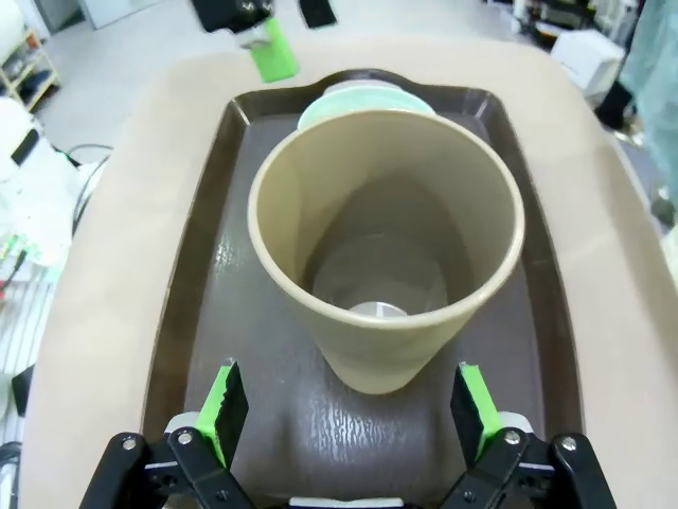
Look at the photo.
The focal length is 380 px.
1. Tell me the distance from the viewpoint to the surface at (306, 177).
I'd say 0.140 meters.
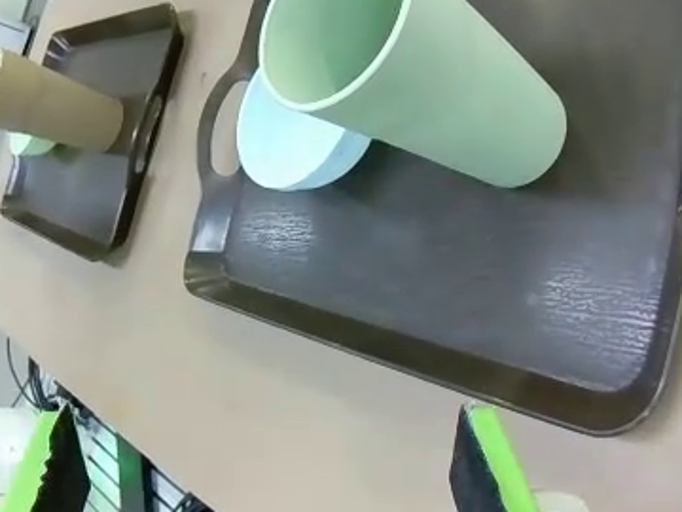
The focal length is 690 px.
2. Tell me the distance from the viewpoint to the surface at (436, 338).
I'd say 0.402 meters.
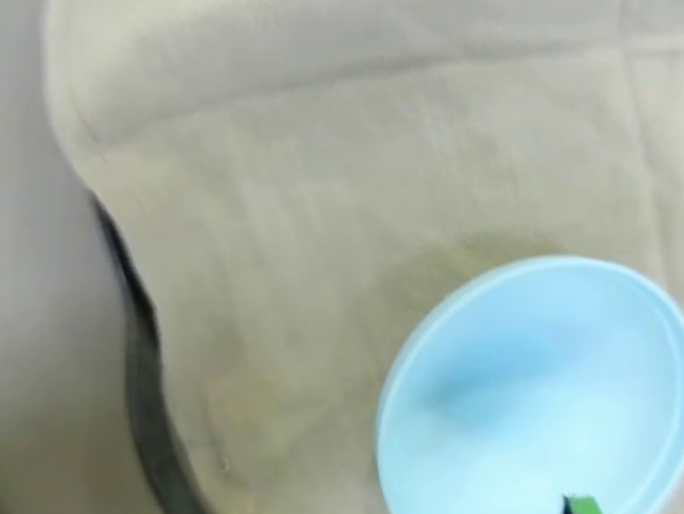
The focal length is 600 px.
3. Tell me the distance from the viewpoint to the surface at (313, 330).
I'd say 0.208 meters.
